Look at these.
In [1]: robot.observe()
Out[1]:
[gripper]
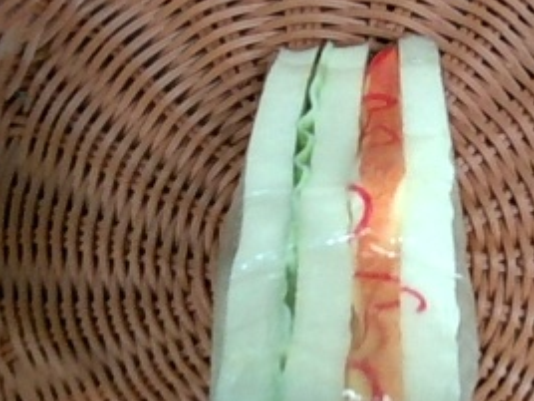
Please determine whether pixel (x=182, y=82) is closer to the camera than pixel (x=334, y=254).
no
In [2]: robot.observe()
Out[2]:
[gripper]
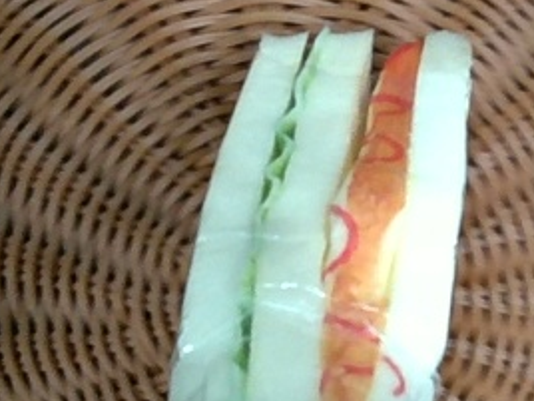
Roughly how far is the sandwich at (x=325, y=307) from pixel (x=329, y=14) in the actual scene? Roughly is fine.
Estimated: 4 in.
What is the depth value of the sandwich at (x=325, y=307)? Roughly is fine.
The depth is 5 in.
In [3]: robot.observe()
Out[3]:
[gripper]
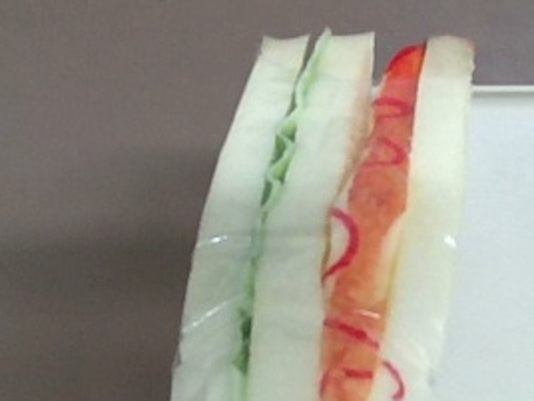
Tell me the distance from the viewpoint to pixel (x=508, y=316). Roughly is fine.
Estimated at 15 in.
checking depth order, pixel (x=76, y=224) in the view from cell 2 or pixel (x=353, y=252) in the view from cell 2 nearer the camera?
Pixel (x=353, y=252) in the view from cell 2.
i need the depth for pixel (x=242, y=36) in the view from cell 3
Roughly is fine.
16 in from the camera.
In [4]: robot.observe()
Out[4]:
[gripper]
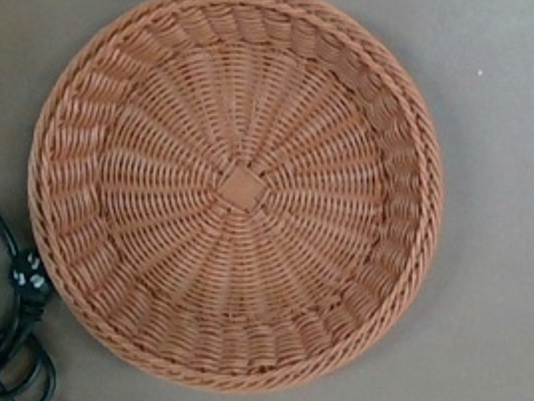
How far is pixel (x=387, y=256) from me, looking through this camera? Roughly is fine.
I'd say 23 in.
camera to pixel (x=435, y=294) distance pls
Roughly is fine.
It's 24 in away.
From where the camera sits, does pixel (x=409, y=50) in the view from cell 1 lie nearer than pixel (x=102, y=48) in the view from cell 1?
yes
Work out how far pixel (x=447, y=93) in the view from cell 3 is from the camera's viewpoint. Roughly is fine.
The depth is 6 in.
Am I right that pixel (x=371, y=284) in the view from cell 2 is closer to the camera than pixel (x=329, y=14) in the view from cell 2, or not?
yes
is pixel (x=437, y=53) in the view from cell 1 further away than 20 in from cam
no
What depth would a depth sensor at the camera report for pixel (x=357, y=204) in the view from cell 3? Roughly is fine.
The depth is 6 in.
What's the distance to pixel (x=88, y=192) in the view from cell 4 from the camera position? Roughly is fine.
Close to 24 in.
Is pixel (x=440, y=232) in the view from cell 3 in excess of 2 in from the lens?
yes
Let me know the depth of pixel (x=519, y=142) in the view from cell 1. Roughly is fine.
Roughly 9 in from the viewpoint.
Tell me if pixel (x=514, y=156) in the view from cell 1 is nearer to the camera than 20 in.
yes
